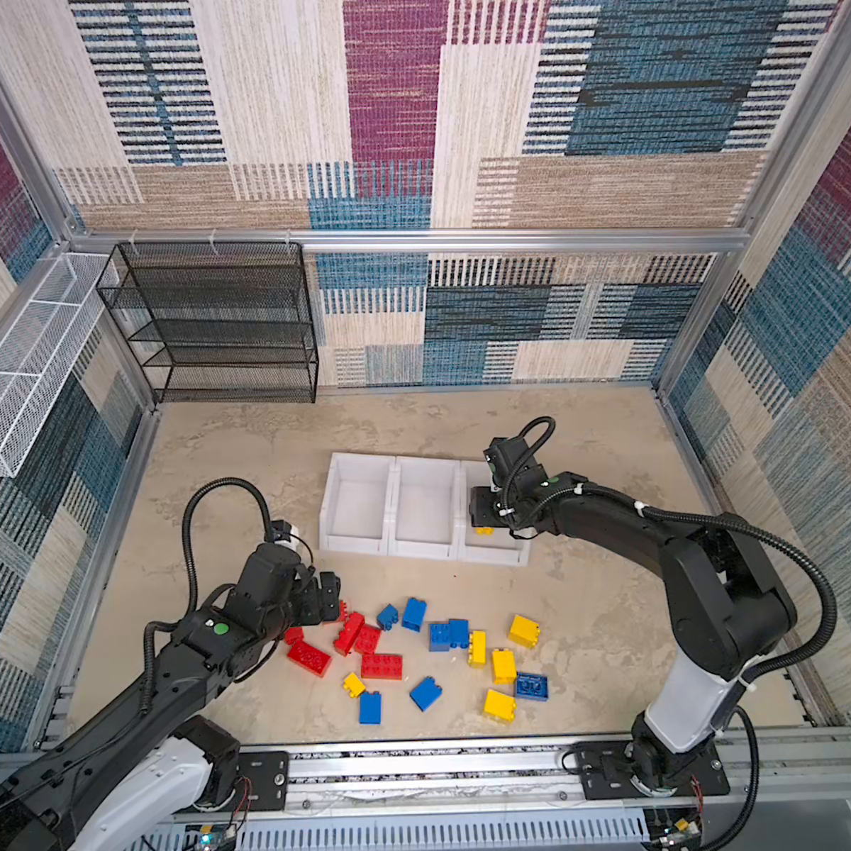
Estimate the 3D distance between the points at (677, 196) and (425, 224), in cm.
43.5
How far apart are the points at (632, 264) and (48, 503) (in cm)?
113.8
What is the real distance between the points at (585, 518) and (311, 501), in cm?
55.7
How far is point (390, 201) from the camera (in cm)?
92.7
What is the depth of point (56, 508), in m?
0.92
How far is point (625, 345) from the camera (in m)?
1.19
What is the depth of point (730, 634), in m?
0.48
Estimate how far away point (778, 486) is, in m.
0.92
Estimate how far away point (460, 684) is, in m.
0.83
